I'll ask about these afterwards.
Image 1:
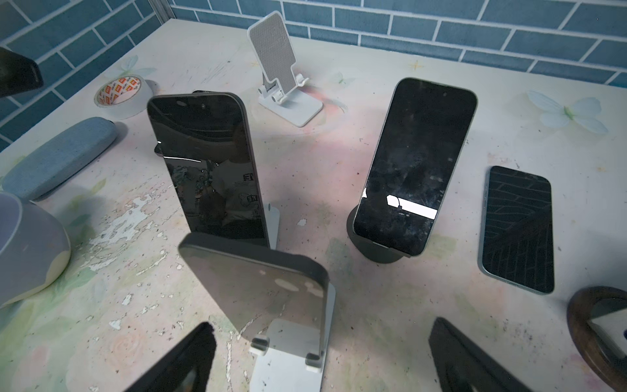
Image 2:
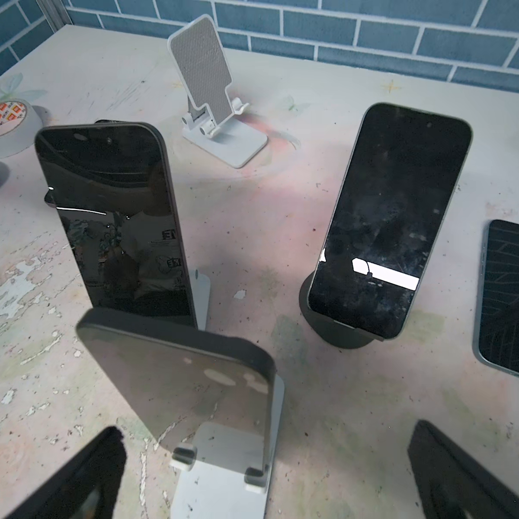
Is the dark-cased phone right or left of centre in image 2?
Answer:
right
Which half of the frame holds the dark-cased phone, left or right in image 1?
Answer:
right
